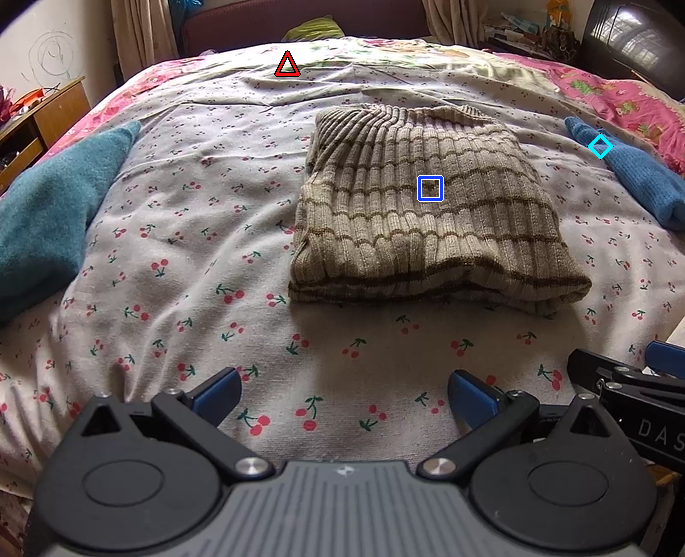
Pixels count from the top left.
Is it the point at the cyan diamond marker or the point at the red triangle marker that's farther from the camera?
point at the red triangle marker

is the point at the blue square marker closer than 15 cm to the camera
No

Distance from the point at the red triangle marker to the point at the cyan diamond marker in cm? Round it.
66

